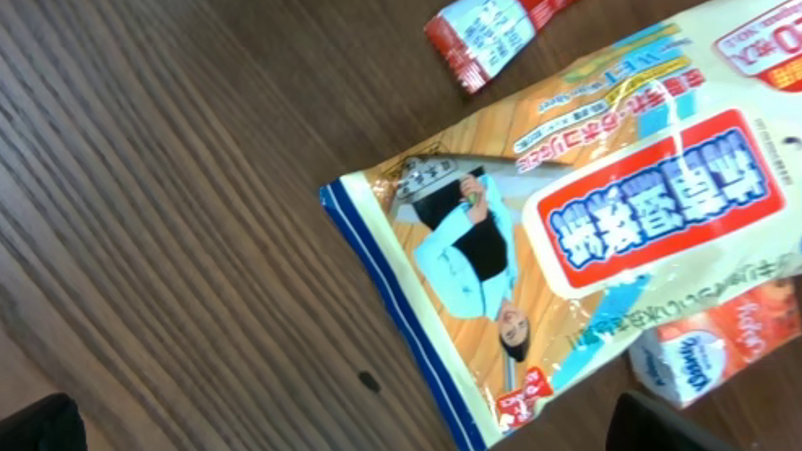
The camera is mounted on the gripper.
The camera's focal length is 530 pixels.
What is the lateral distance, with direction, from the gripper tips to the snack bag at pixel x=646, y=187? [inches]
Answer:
Right: 4.7 inches
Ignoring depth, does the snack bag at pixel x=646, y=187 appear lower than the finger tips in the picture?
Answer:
No
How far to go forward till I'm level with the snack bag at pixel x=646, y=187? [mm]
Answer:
Around 123 millimeters
